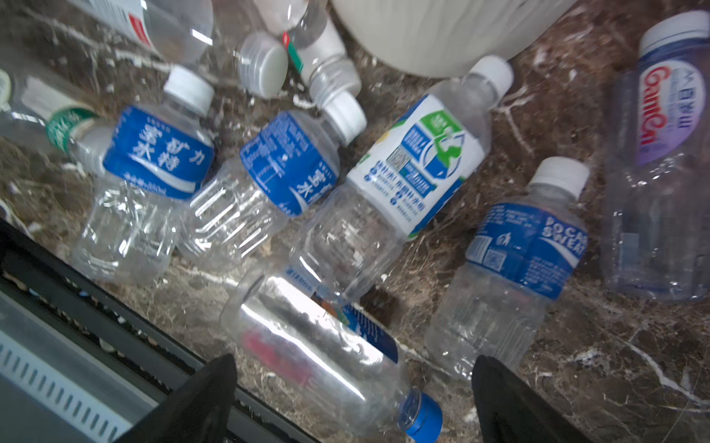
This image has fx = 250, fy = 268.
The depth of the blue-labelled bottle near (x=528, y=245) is 16 centimeters.
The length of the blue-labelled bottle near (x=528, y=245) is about 16 centimeters.
